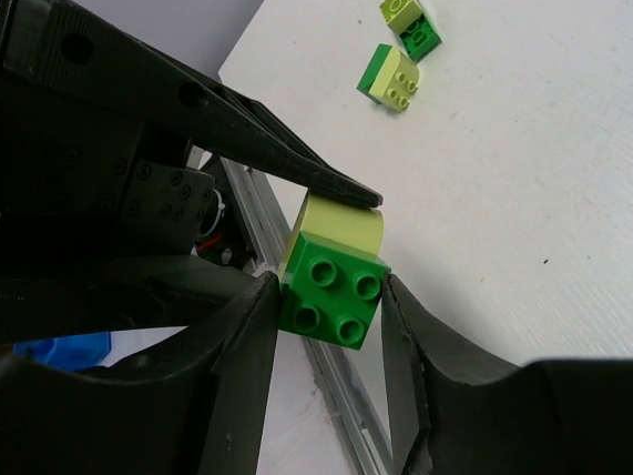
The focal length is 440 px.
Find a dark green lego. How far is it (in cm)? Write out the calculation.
Location: (330, 289)
Edge pixels: (314, 338), (345, 246)
Size in pixels = √((345 - 314)² + (338 - 246)²) = 97 px
Physical size ≈ 3.3 cm
Depth = focal length · physical size / size in pixels = 440 · 3.3 / 97 = 15.0 cm
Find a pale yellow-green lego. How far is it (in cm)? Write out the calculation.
Location: (395, 84)
Edge pixels: (385, 103), (408, 59)
Size in pixels = √((408 - 385)² + (103 - 59)²) = 50 px
Physical size ≈ 4.5 cm
Depth = focal length · physical size / size in pixels = 440 · 4.5 / 50 = 39.6 cm
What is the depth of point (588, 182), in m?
0.282
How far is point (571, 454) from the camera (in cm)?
3.0
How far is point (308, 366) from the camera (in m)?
0.408
